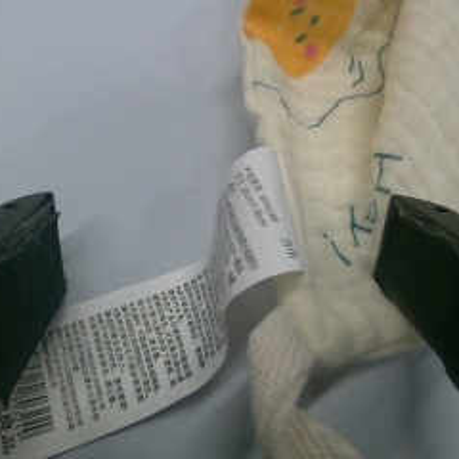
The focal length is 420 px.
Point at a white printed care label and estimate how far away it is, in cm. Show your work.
Position in the image: (132, 349)
Edge pixels: (121, 292), (201, 385)
Apparent size = √((201 - 121)² + (385 - 292)²) = 123 px
True size ≈ 2.8 cm
Depth = focal length × true size / apparent size = 420 × 2.8 / 123 = 9.6 cm
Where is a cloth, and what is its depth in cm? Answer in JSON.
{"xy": [421, 100], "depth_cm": 9.8}
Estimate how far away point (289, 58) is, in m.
0.103
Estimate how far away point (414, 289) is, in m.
0.079
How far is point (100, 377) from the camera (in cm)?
9.3
